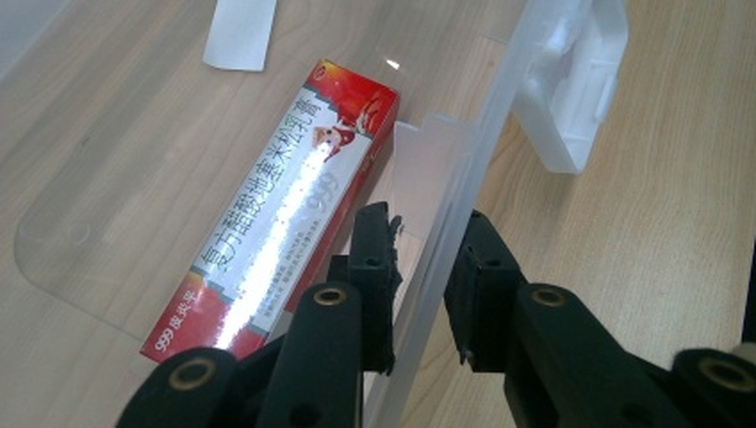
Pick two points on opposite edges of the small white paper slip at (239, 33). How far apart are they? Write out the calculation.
Real size: about 3.4 cm
Edge pixels: (210, 27), (268, 39)
Size in pixels = sqrt((268 - 210)^2 + (39 - 27)^2) = 59 px
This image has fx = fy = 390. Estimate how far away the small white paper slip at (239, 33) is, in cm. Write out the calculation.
Distance from the camera = focal length * real size / size in pixels = 390 * 3.4 / 59 = 22.5 cm
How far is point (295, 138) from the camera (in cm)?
16.9
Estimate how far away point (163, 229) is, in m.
0.18
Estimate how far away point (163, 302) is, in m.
0.17
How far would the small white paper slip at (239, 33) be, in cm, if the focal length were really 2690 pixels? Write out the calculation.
Distance from the camera = focal length * real size / size in pixels = 2690 * 3.4 / 59 = 155.0 cm
